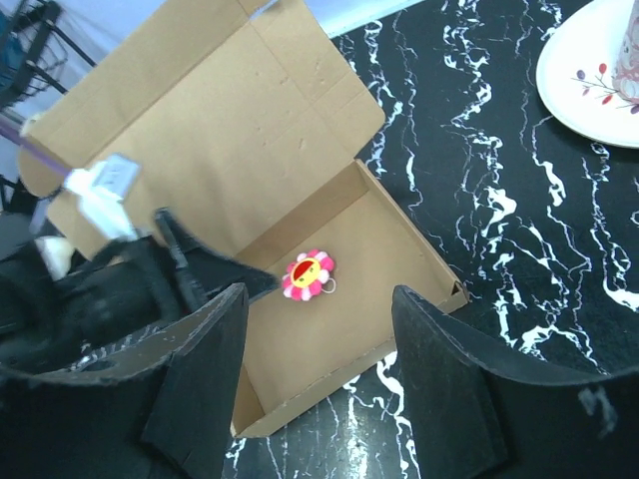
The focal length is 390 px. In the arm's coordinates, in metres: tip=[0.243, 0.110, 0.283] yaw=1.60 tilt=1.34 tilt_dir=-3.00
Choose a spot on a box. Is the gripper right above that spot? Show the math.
Box: pixel (318, 344)
Where the gripper would land: (447, 372)
Error right in the picture: about -0.136 m
Error up in the picture: about 0.038 m
Picture right, in the arm's axes = (cos(yaw), sin(yaw)) = (cos(1.60), sin(1.60)) = (-0.029, 1.000)
Picture up, in the arm's axes = (-sin(yaw), cos(yaw)) = (-1.000, -0.029)
Move = error right * picture right + error up * picture up = -0.136 * (-0.029, 1.000) + 0.038 * (-1.000, -0.029) = (-0.034, -0.137) m
New position = tip + move = (0.243, 0.110) + (-0.034, -0.137) = (0.209, -0.027) m
Length of the move = sqrt((-0.034)^2 + (-0.137)^2) = 0.141 m
Lined up (within 0.02 m)? 0.141 >= 0.02, so no
